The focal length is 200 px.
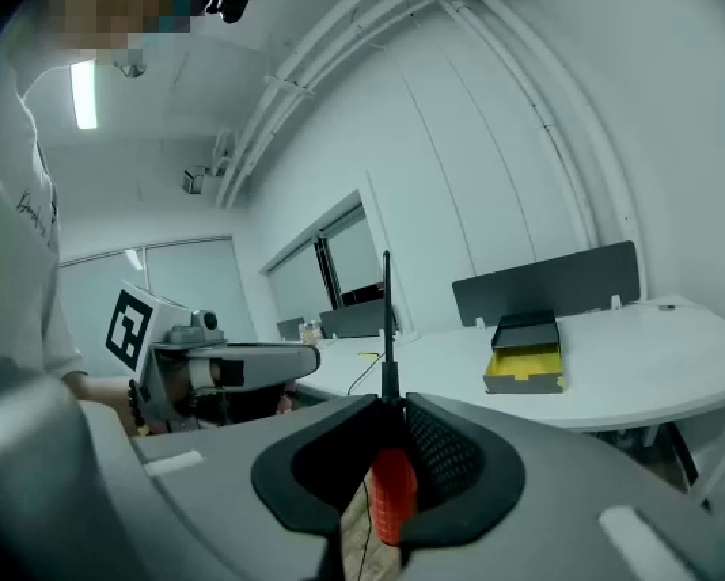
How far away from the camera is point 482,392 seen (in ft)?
1.436

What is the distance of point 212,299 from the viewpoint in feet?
7.990

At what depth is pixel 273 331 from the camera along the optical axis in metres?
2.858

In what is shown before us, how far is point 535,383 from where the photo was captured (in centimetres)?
34.2

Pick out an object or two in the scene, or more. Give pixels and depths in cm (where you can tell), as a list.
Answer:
- drawer (524, 367): 44.8 cm
- red handle (391, 494)
- thin black shaft (388, 321)

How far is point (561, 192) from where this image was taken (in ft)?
1.930

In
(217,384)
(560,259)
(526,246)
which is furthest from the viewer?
(526,246)

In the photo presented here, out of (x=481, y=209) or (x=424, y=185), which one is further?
(x=424, y=185)

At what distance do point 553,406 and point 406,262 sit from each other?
1.033 meters

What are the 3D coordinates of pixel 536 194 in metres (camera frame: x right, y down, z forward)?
(0.761, -0.440, 0.667)

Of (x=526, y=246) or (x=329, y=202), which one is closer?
(x=526, y=246)

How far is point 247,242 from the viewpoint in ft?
9.396

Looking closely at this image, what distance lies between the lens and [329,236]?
194.7cm

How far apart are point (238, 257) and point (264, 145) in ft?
5.104

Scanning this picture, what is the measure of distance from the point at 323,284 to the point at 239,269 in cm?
152.8

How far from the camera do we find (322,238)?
6.499 feet

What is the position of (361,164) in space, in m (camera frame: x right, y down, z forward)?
(-0.024, -0.878, 1.312)

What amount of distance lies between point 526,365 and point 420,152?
1167mm
